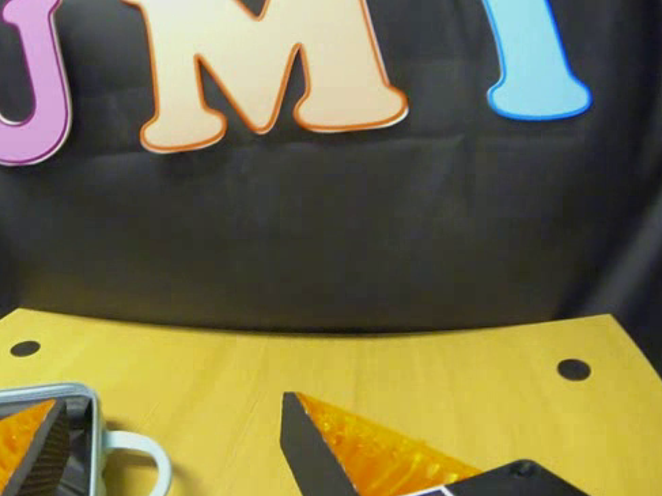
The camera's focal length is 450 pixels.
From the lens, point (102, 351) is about 63.0 centimetres away.
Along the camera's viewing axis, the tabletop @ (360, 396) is 56.4 centimetres out.
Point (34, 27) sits 45.9 centimetres from the camera.
